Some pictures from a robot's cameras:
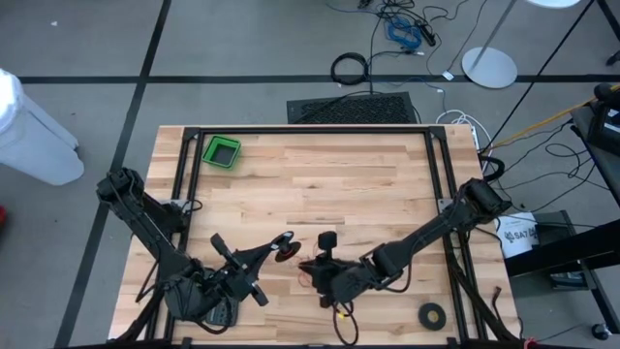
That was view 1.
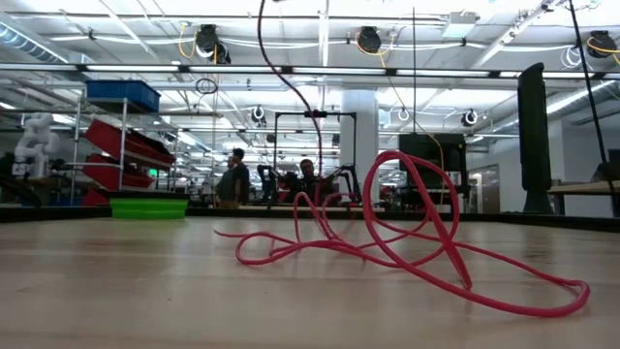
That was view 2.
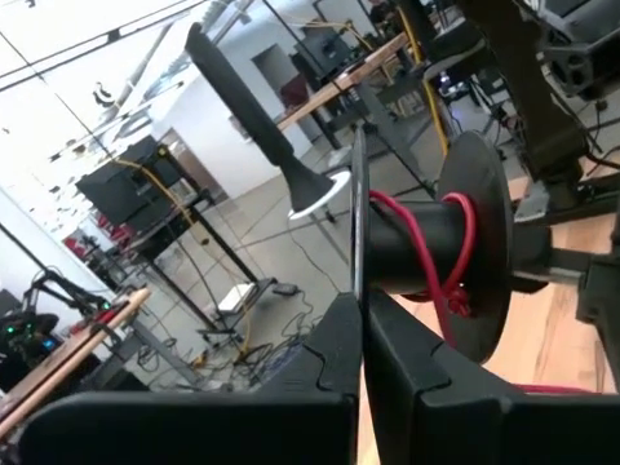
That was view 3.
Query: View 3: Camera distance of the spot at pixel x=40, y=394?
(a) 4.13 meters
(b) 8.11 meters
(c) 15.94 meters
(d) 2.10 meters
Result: d
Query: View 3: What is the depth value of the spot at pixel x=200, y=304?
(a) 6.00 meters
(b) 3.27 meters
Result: b
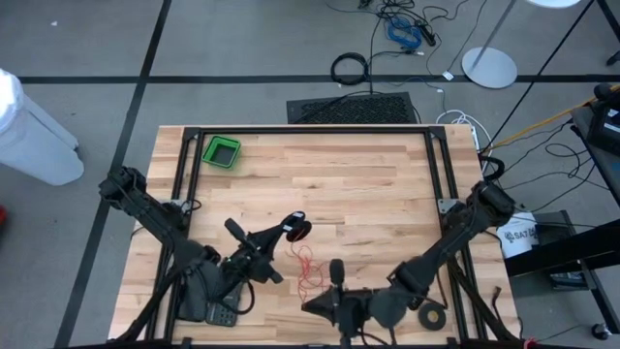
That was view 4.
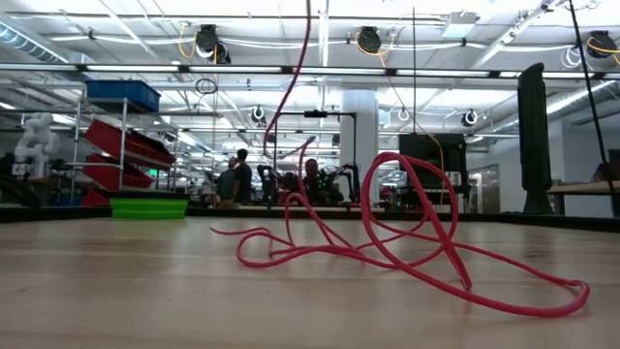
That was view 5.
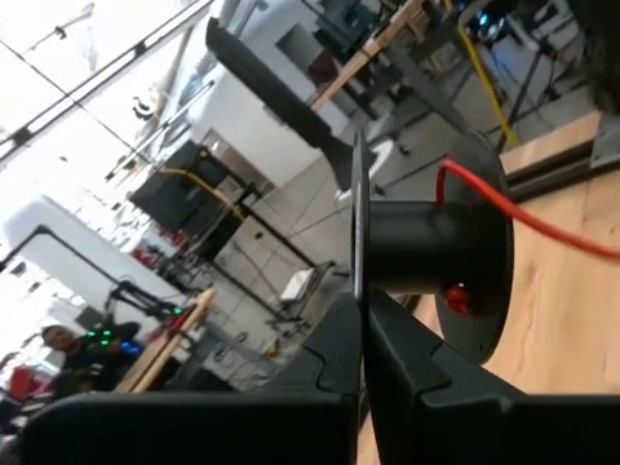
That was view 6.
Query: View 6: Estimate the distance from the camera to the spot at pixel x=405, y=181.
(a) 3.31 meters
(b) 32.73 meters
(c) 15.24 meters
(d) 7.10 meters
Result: a
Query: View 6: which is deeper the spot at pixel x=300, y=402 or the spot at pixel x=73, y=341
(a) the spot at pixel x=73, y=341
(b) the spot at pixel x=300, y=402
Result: a
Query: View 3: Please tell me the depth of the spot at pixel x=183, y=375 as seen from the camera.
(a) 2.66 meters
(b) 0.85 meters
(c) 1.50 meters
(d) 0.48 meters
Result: a
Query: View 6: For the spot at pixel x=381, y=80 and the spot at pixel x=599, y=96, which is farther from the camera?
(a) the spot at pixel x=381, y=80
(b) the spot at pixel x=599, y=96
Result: a
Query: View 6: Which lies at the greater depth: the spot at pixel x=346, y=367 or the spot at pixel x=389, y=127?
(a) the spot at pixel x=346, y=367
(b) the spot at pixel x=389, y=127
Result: b
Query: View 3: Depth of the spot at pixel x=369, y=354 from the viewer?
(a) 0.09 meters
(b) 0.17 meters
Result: a
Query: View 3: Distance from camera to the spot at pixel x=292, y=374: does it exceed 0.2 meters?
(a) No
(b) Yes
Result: a
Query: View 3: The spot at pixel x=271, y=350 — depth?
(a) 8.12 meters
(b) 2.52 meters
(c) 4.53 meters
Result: b
